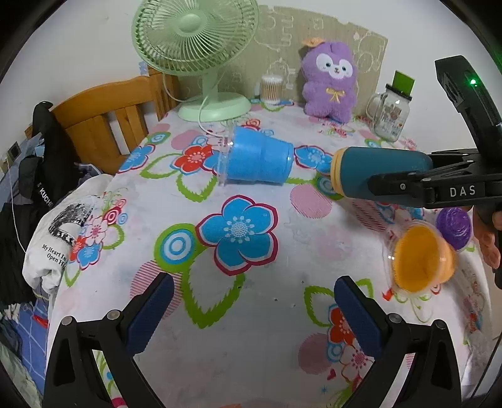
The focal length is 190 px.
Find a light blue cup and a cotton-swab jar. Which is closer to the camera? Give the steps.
Light blue cup: at (257, 162), depth ≈ 20.3 cm
Cotton-swab jar: at (271, 89), depth ≈ 40.0 cm
Compare the depths: 20.3 < 40.0
Closer to the camera: light blue cup
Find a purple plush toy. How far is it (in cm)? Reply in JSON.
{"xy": [329, 82], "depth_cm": 32.6}
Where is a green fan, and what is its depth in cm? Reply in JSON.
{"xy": [201, 56], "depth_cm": 22.8}
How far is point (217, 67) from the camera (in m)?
0.263
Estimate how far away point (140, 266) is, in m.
0.169
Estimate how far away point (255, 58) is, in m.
0.371
